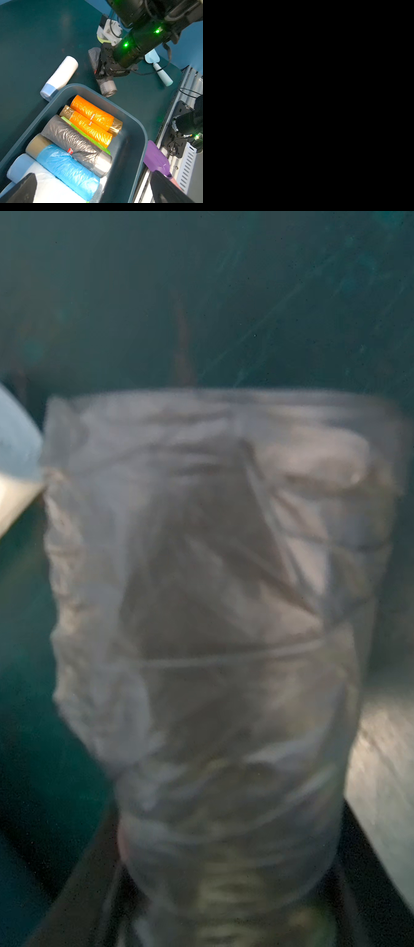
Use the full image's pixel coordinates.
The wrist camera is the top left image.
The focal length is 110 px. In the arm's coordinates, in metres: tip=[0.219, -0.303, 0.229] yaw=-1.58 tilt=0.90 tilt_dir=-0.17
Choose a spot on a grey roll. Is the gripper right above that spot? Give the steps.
Grey roll: pixel (108, 88)
Spot straight below the gripper: (78, 167)
Offset right in the image ≈ 0.080 m
Offset up in the image ≈ 0.193 m
Image right, in the arm's axes = (cos(yaw), sin(yaw)) = (cos(-1.58), sin(-1.58)) = (-0.009, -1.000)
Image up, in the arm's axes = (-sin(yaw), cos(yaw)) = (1.000, -0.009)
Move = offset right × image right + offset up × image up = 0.080 × (-0.009, -1.000) + 0.193 × (1.000, -0.009) = (0.192, -0.082) m
Target = tip + move = (0.219, -0.303) + (0.192, -0.082) = (0.411, -0.385) m
Distance to move = √(0.192² + (-0.082)²) = 0.209 m
Lined up (within 0.02 m)? 0.209 ≥ 0.02, so no
